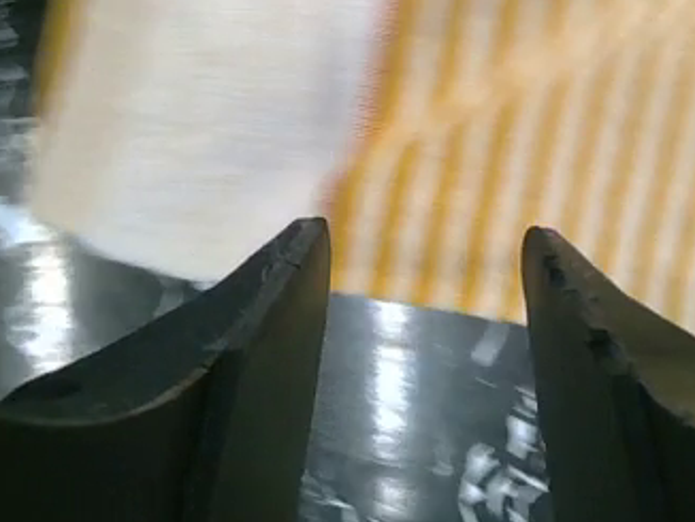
fingertips → the fluffy striped towel seen at column 448, row 39 (inches)	6
